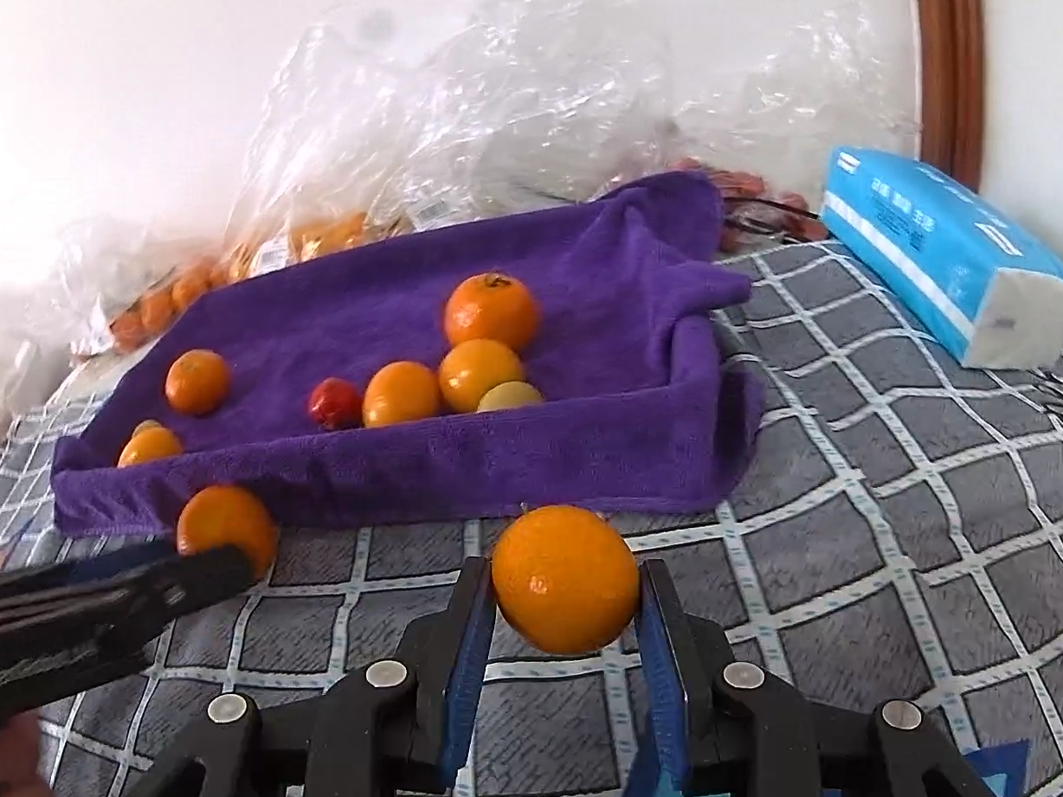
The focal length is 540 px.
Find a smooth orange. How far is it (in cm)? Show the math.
Pixel: (566, 581)
Opposite edges: (510, 525), (619, 634)
Span in pixels = √((619 − 510)² + (634 − 525)²) = 154 px
True span ≈ 3.2 cm
Depth = focal length × true span / span in pixels = 540 × 3.2 / 154 = 11.2 cm
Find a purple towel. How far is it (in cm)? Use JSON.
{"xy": [643, 421], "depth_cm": 16.1}
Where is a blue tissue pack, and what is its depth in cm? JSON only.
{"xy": [995, 296], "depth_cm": 16.4}
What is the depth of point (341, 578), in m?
0.17
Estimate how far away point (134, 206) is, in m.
0.42
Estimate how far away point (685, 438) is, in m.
0.16
